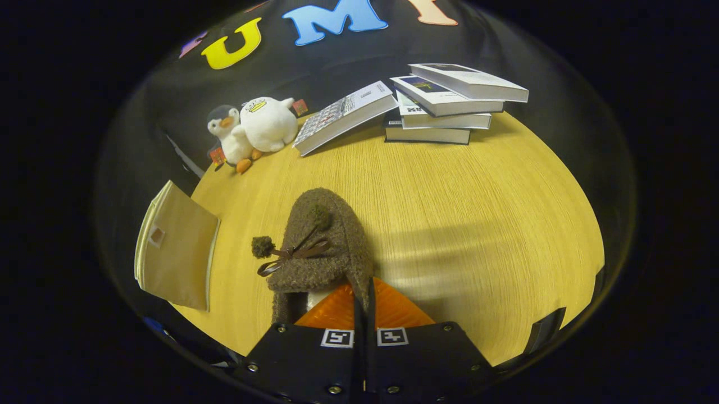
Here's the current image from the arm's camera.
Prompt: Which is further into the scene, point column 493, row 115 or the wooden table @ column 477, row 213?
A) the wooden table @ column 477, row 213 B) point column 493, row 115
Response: B

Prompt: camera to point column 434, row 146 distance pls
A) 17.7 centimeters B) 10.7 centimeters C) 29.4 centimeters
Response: C

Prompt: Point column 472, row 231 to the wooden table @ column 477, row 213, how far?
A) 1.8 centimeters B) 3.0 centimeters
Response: B

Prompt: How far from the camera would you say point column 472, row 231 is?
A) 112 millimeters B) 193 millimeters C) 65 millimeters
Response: B

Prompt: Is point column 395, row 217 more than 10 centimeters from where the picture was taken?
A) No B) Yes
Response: B

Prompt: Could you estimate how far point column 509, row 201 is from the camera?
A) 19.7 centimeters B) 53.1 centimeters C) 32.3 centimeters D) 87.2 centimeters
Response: A

